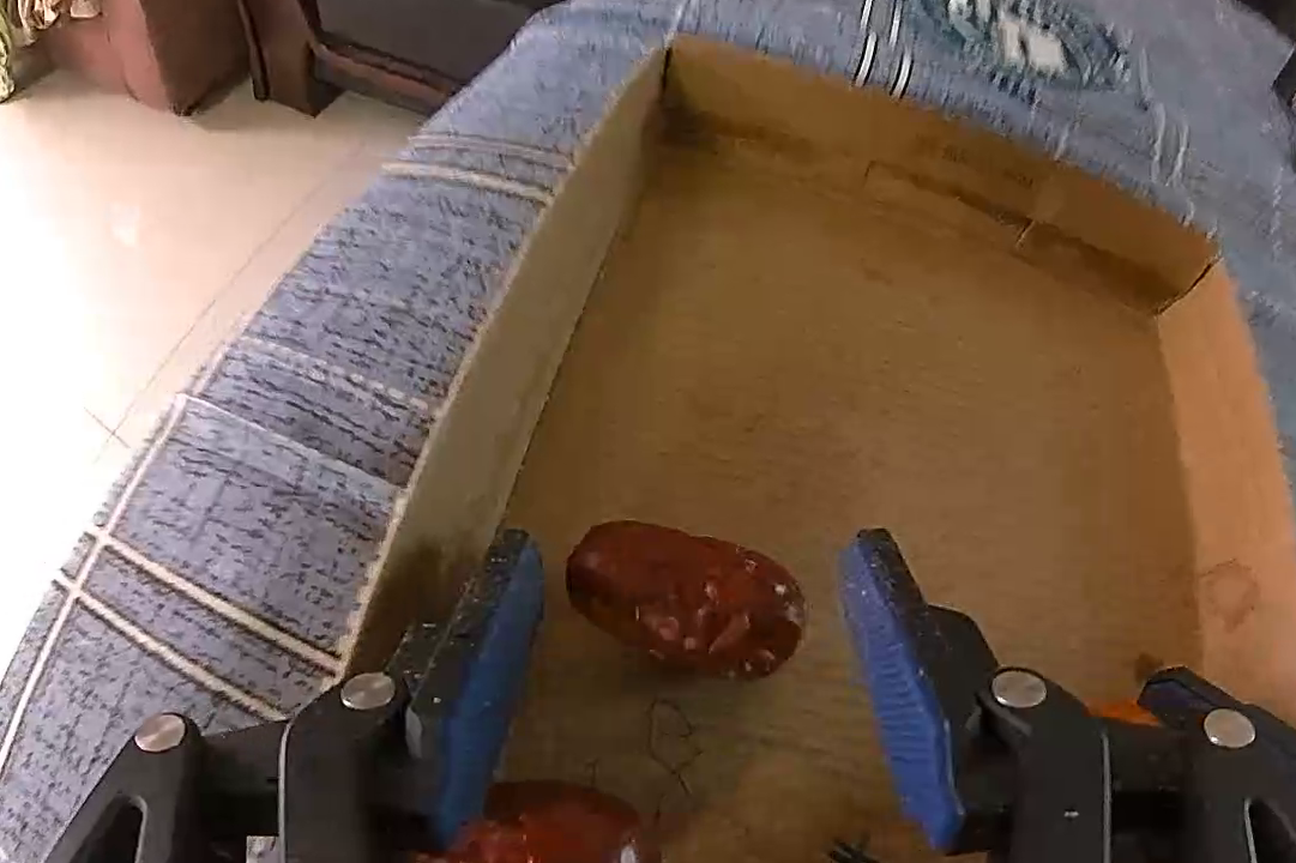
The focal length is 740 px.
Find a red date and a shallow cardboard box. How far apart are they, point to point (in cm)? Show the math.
Red date: pixel (700, 604), depth ≈ 12.0 cm
Shallow cardboard box: pixel (794, 312), depth ≈ 19.4 cm
Gap in the image plane ≈ 5.9 cm
Depth gap = 19.4 - 12.0 = 7.4 cm
Total distance = √(gap in the image plane² + depth gap²) = √(5.9² + 7.4²) = 9.5 cm
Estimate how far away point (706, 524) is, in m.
0.156
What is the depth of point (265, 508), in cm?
13.6
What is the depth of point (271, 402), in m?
0.151
